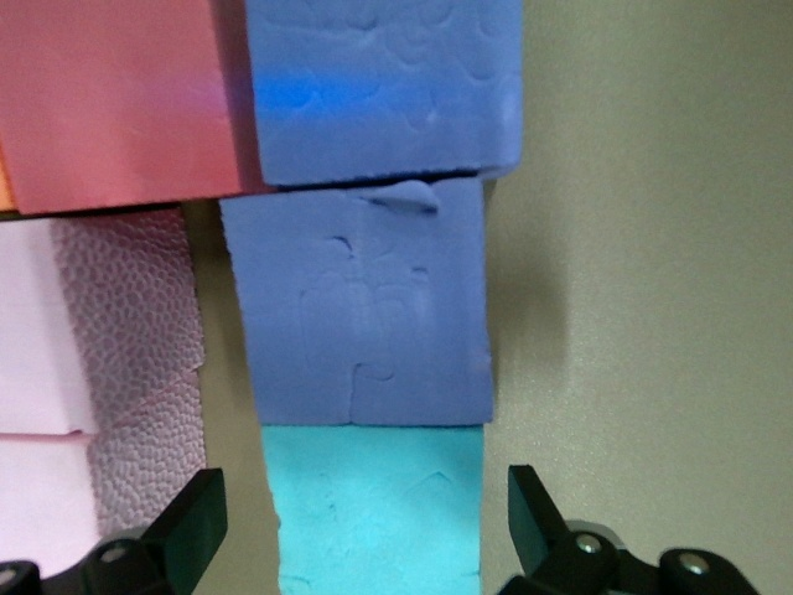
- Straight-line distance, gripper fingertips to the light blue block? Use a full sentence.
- Measured at the fingertips, my distance to the light blue block is 0.04 m.
